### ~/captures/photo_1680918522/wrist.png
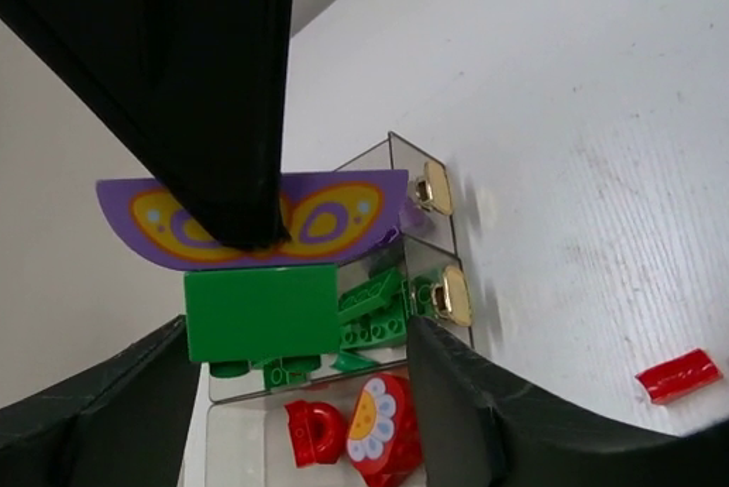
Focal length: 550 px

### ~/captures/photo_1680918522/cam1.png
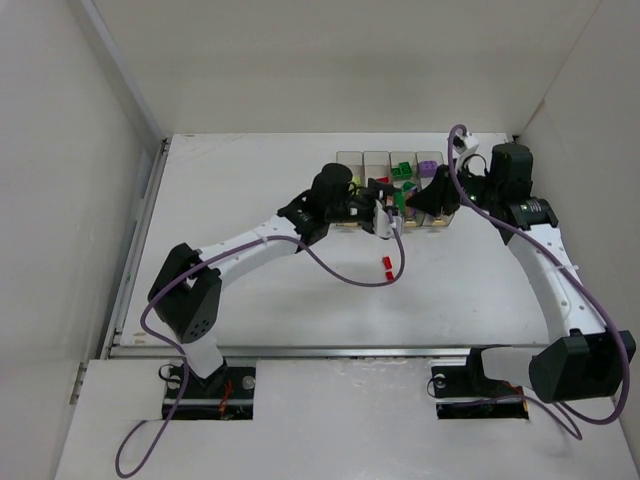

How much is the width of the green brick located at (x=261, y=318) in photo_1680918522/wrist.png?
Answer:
0.020 m.
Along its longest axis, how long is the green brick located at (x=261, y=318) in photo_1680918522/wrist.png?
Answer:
0.031 m.
